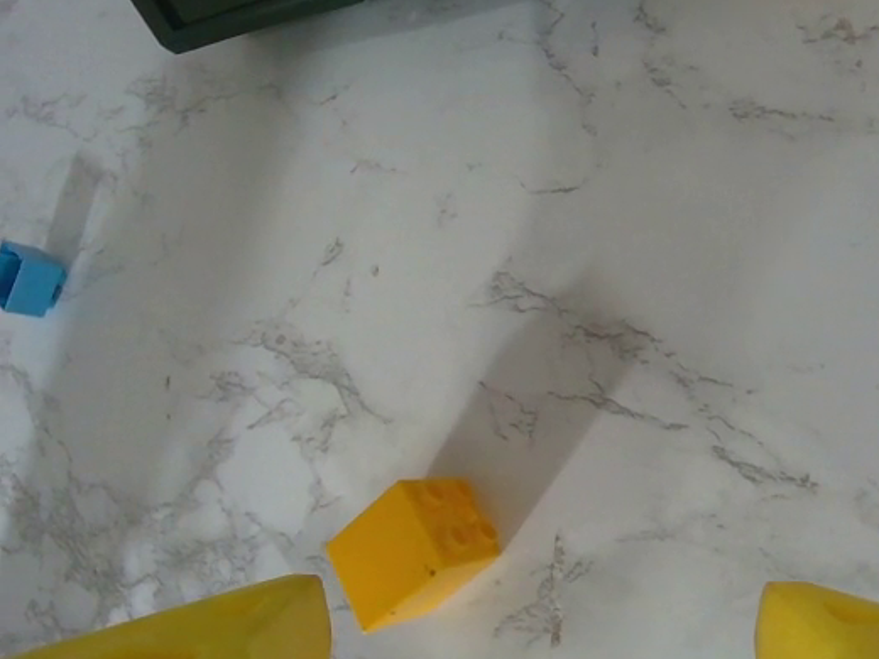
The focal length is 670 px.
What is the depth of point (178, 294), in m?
0.33
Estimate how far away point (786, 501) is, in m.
0.18
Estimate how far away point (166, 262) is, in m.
0.33
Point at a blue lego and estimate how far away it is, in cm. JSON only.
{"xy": [27, 279], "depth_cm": 35.9}
